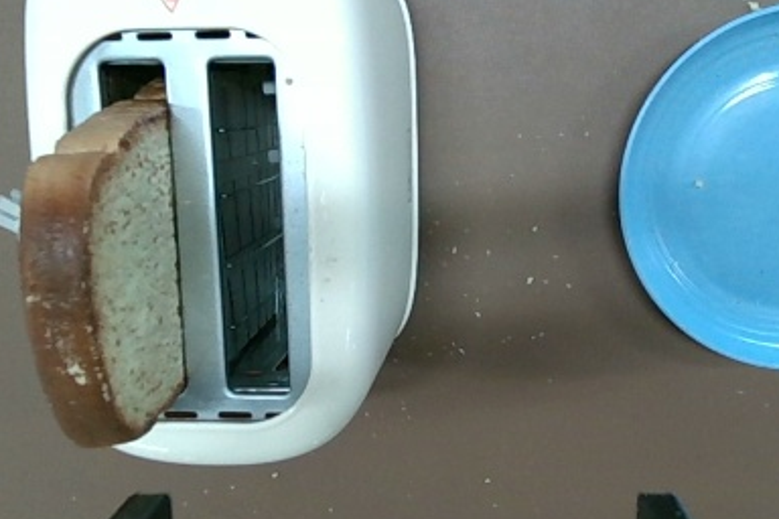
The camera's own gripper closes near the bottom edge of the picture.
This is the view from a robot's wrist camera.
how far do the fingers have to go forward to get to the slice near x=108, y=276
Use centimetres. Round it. 8 cm.
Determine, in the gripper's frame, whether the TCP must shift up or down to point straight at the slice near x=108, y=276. Up.
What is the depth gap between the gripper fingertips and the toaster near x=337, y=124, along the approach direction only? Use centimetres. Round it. 13 cm.
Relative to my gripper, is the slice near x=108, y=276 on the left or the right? Left.
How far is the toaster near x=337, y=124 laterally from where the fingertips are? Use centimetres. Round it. 3 cm left.
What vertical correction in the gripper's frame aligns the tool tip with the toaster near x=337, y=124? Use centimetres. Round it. 8 cm up.
